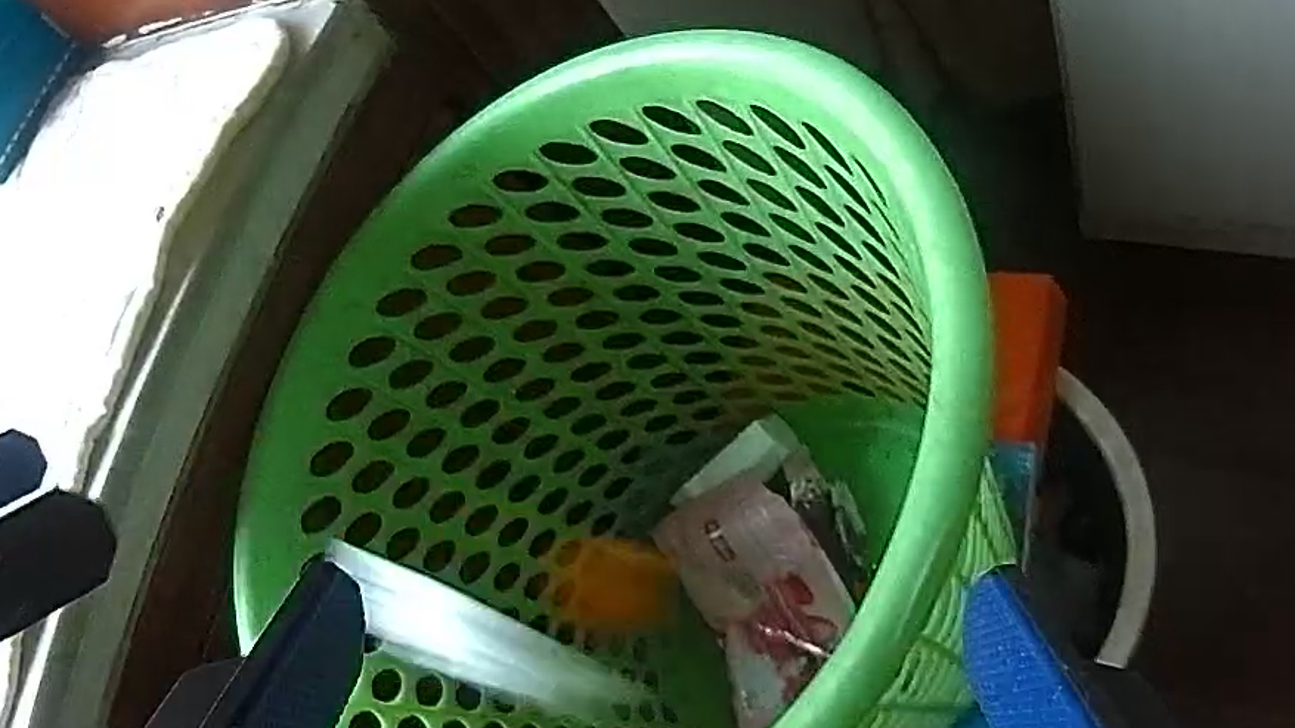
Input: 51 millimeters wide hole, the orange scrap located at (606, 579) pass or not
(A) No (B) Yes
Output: (A) No
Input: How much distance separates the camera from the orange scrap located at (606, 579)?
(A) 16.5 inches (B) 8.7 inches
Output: (A) 16.5 inches
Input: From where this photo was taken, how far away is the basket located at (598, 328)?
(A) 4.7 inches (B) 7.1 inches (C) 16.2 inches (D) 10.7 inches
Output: (C) 16.2 inches
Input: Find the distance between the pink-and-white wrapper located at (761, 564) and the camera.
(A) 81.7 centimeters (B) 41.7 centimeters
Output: (B) 41.7 centimeters
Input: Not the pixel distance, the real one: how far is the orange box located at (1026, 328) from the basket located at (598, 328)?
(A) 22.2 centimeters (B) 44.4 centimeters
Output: (A) 22.2 centimeters
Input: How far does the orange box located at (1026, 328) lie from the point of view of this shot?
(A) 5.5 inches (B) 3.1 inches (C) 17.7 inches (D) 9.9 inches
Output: (C) 17.7 inches
